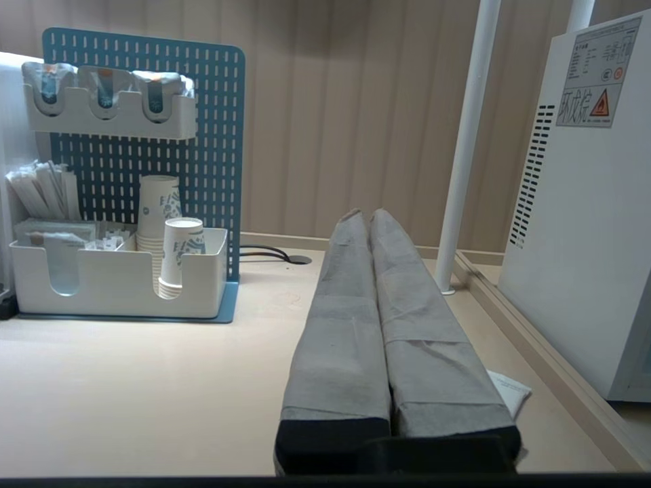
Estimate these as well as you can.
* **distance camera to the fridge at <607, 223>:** 54.2 cm
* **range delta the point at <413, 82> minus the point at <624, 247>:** 42.8 cm
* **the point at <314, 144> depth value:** 97.4 cm
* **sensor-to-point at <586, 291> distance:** 57.4 cm
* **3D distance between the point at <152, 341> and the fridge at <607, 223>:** 59.9 cm
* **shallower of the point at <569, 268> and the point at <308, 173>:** The point at <569, 268>
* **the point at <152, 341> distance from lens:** 58.8 cm
